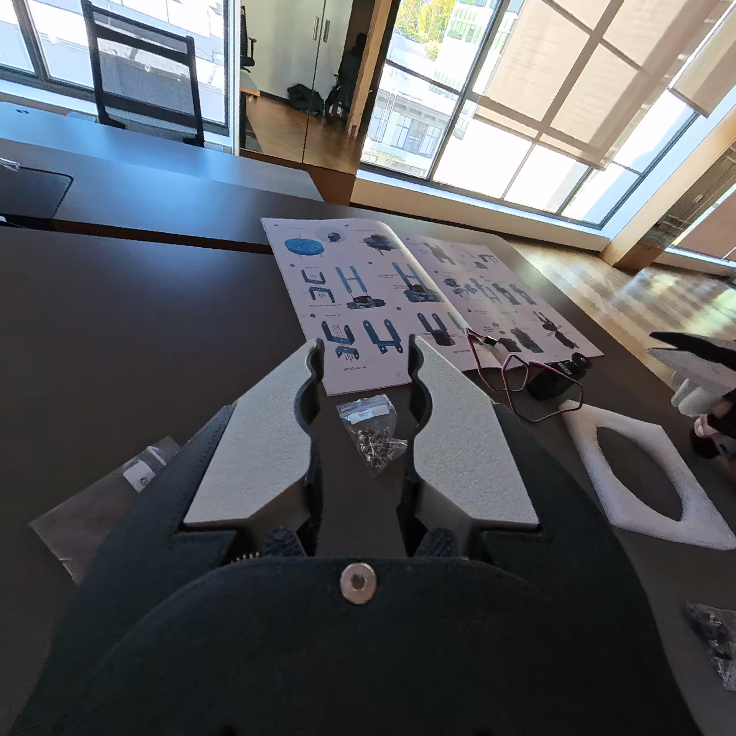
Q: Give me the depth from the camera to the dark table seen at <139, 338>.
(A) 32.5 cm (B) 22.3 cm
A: B
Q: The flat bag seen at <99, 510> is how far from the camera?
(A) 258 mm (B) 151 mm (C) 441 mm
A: B
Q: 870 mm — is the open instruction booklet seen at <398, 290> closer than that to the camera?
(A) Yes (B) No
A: A
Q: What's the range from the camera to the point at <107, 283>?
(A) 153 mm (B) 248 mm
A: B
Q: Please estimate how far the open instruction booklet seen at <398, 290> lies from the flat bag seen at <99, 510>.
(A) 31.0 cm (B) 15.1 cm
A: A
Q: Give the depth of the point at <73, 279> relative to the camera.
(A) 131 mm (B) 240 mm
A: B
